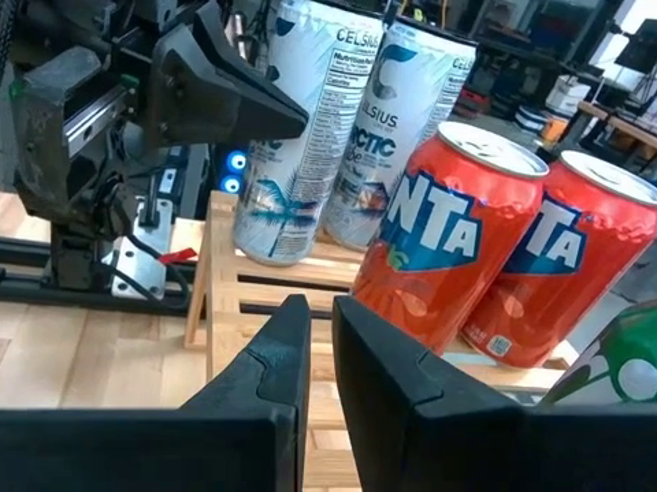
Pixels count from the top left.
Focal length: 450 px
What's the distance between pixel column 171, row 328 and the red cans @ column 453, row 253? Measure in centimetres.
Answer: ~32.1 cm
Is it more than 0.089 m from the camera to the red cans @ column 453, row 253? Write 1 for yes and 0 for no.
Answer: 1
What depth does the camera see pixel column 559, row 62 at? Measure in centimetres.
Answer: ~437.7 cm
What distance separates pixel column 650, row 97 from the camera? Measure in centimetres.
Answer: ~309.9 cm
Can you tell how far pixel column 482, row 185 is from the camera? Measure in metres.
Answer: ~0.195 m
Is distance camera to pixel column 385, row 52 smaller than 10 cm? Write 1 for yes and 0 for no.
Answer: 0
